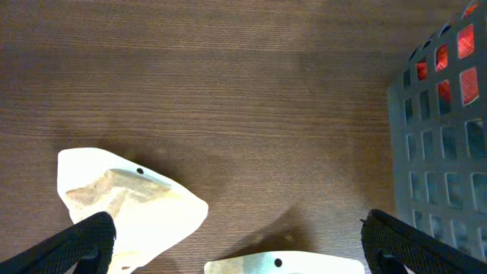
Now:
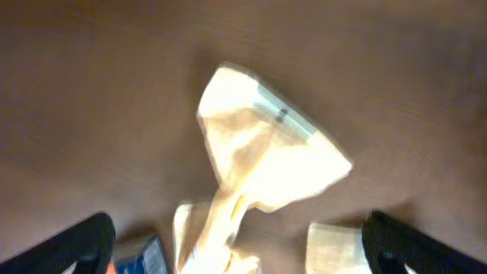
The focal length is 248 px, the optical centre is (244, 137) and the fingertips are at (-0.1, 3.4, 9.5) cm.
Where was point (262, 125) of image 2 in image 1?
[117, 190]
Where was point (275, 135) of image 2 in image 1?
[129, 196]
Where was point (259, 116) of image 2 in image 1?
[115, 182]
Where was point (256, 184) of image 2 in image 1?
[127, 240]
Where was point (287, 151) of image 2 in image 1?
[146, 205]
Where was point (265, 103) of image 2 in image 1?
[120, 167]
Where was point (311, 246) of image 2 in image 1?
out of view
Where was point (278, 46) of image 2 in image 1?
[129, 110]
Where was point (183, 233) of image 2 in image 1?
out of view
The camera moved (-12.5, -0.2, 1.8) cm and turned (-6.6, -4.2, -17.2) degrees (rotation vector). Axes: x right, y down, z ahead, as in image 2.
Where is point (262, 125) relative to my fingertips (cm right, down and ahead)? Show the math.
Match in image 1: (117, 190)
Lens distortion: small
Corrected for the turn = (117, 190) rotated by (6.6, 4.2, 17.2) degrees = (135, 125)
Disparity in x = 135 - 262 = -127 px
Pixels from centre = 135 - 244 = -109 px
Depth = (focal length * move right - pixels from centre * move ahead) / disparity = (248 * (-12.5) - (-109) * 1.8) / (-127) = (-3100 - (-196.2)) / (-127) = -2903.8 / (-127) = 22.9 cm
Right of the camera = (x - centre x) * depth / focal length = (262 - 244) * 22.9 / 248 = 1.7 cm
Down from the camera = (y - centre y) * depth / focal length = (125 - 137) * 22.9 / 248 = -1.1 cm
Offset = (right, down, depth) - fingertips = (1.7, -1.1, 22.9) - (-0.1, 3.4, 9.5) = (1.8, -4.5, 13.4) cm
Would the fingertips close on that exact spot? no
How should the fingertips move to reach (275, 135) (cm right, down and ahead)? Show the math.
Match in image 1: (129, 196)
Lens distortion: small
Corrected for the turn = (129, 196) rotated by (6.6, 4.2, 17.2) degrees = (144, 133)
Disparity in x = 144 - 275 = -131 px
Pixels from centre = 144 - 244 = -100 px
Depth = (focal length * move right - pixels from centre * move ahead) / disparity = (248 * (-12.5) - (-100) * 1.8) / (-131) = (-3100 - (-180)) / (-131) = -2920 / (-131) = 22.3 cm
Right of the camera = (x - centre x) * depth / focal length = (275 - 244) * 22.3 / 248 = 2.8 cm
Down from the camera = (y - centre y) * depth / focal length = (135 - 137) * 22.3 / 248 = -0.2 cm
Offset = (right, down, depth) - fingertips = (2.8, -0.2, 22.3) - (-0.1, 3.4, 9.5) = (2.9, -3.6, 12.8) cm
Would the fingertips close on that exact spot? no
